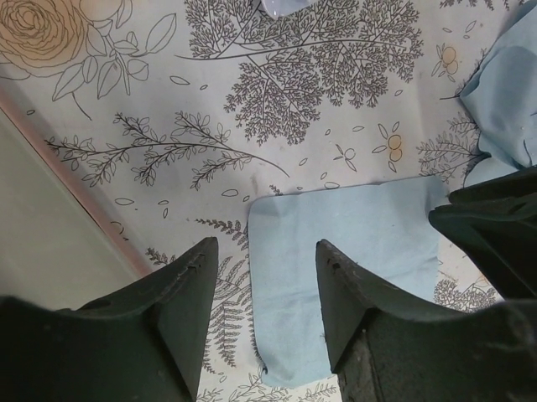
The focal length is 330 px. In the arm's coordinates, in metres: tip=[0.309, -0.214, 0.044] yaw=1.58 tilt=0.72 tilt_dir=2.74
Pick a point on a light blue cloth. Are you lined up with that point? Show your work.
Light blue cloth: pixel (377, 224)
Where the gripper would land if it went straight down: (246, 226)
Error right in the picture ≈ 0.087 m
Error up in the picture ≈ -0.006 m
Picture right, in the arm's axes = (cos(yaw), sin(yaw)) = (cos(1.58), sin(1.58)) = (-0.009, 1.000)
Picture up, in the arm's axes = (-sin(yaw), cos(yaw)) = (-1.000, -0.009)
Move = error right * picture right + error up * picture up = 0.087 * (-0.009, 1.000) + (-0.006) * (-1.000, -0.009) = (0.005, 0.087) m
Goal = tip + move = (0.309, -0.214) + (0.005, 0.087) = (0.314, -0.127) m
Distance to move = sqrt(0.005^2 + 0.087^2) = 0.087 m
Lined up (within 0.02 m)? 0.087 >= 0.02, so no
